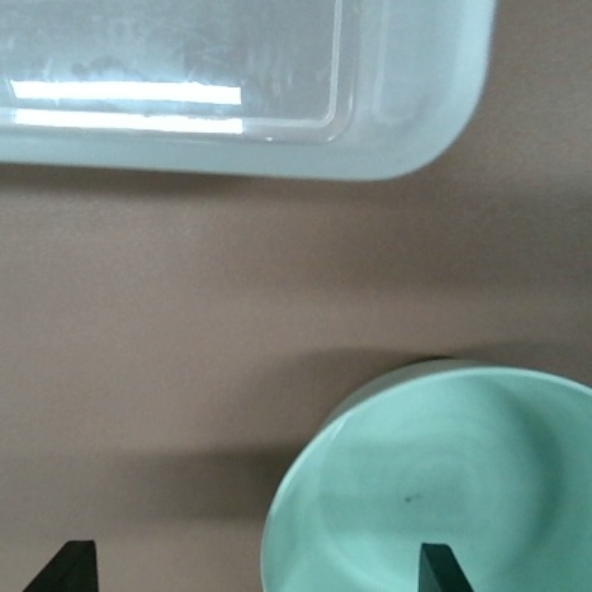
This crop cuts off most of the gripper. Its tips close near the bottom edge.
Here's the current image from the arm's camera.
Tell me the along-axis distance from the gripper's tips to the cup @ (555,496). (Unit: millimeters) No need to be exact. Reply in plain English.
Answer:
Along the tool axis, the cup sits beyond the tool tip by 39 mm.
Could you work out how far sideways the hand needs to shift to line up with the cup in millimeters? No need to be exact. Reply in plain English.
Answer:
Laterally, the cup lies away from the gripper tips by 101 mm to the right.
